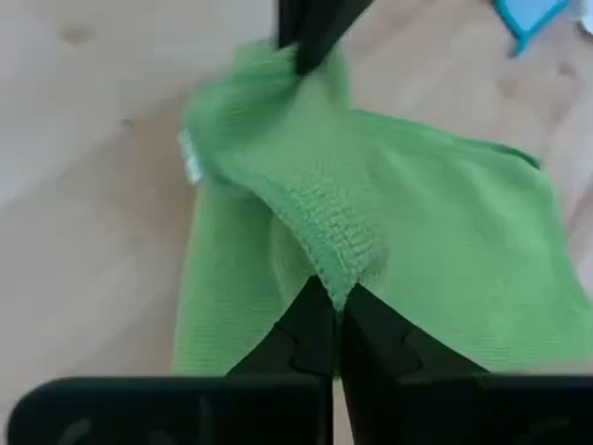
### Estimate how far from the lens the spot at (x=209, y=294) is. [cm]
~17.7 centimetres

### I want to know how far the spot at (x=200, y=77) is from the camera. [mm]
~217 millimetres

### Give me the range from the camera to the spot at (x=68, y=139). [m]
~0.185 metres

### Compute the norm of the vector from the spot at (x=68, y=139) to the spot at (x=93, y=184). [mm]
~25 millimetres

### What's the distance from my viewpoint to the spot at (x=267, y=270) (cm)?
~17.8 centimetres

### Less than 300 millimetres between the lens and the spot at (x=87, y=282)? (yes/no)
Yes

